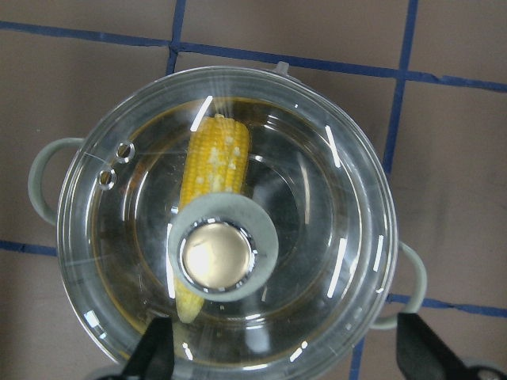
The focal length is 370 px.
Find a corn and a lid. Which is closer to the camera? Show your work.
Corn: pixel (217, 156), depth: about 29.8 cm
Lid: pixel (280, 294), depth: about 33.1 cm
Depths: 29.8 < 33.1
Closer to the camera: corn
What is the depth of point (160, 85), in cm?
25.6
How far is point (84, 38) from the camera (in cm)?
38.7
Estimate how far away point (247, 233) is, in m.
0.206
